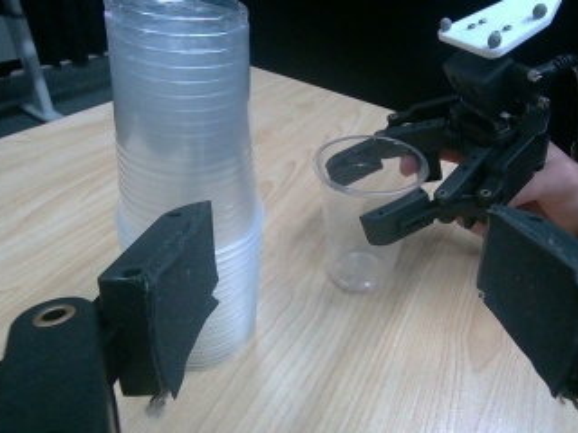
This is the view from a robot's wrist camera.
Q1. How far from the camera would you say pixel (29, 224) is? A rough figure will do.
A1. 0.31 m

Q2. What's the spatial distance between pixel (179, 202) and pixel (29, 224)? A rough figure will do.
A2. 0.22 m

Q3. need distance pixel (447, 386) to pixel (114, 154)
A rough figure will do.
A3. 0.36 m

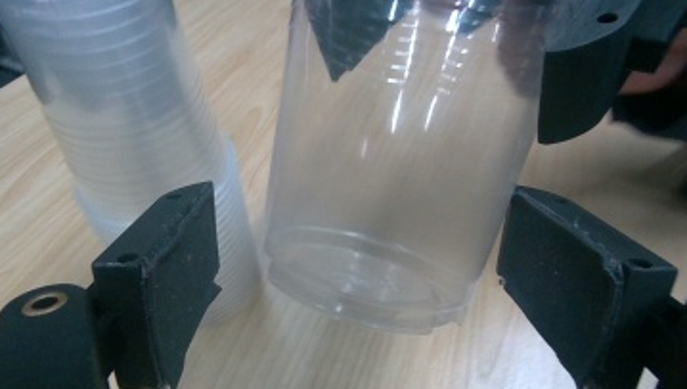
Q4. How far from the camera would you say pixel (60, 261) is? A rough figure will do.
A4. 0.25 m

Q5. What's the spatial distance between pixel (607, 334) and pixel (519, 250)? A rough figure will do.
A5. 0.03 m

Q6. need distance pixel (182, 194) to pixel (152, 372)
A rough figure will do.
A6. 0.04 m

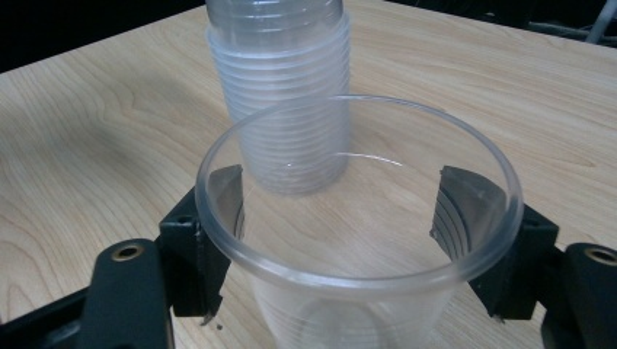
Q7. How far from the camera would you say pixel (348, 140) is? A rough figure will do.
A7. 0.15 m

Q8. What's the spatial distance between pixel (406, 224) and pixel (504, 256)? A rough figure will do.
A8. 0.10 m

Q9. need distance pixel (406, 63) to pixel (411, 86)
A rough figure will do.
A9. 0.04 m

